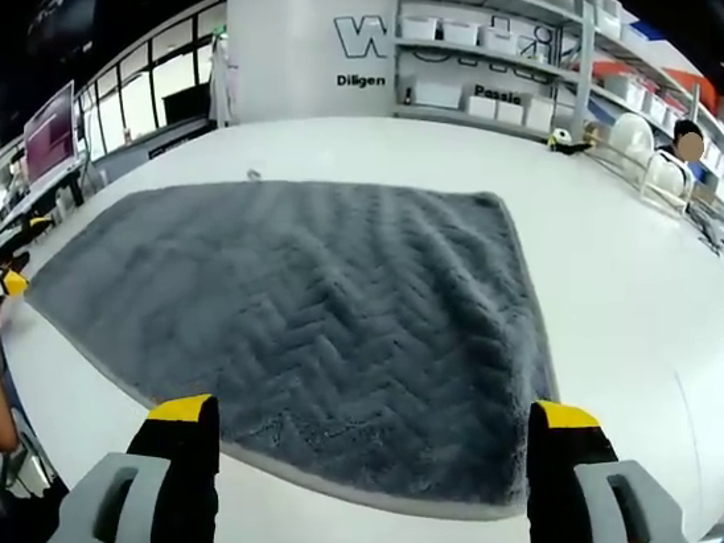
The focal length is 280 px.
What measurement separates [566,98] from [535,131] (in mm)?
736

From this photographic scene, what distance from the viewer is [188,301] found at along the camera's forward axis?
188 mm

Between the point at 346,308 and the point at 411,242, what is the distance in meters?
0.10

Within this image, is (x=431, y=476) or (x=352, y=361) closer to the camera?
(x=431, y=476)

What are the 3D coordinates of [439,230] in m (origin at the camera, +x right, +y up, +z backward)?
(0.074, 0.040, -0.260)

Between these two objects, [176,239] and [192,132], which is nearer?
[176,239]

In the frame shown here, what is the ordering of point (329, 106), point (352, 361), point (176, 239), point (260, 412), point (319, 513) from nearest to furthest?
point (319, 513), point (260, 412), point (352, 361), point (176, 239), point (329, 106)

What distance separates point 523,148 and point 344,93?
219.8cm

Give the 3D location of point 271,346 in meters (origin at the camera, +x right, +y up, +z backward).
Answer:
(-0.055, -0.046, -0.159)

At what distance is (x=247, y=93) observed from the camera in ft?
7.13

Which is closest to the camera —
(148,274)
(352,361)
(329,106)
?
(352,361)

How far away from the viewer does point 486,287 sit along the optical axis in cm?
19.7

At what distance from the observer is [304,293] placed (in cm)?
19.5

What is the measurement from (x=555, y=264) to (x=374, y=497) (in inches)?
10.13

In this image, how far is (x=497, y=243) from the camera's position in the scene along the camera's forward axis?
0.24m

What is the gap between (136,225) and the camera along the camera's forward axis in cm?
30.2

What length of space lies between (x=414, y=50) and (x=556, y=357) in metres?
2.74

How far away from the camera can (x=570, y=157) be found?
719 mm

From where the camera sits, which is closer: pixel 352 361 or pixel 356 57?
pixel 352 361

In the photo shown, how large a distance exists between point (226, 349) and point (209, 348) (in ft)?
0.04

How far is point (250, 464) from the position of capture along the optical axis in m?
0.11

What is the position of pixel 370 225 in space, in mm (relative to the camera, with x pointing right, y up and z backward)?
(8, 45, -268)

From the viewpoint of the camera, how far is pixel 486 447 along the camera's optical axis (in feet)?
0.35
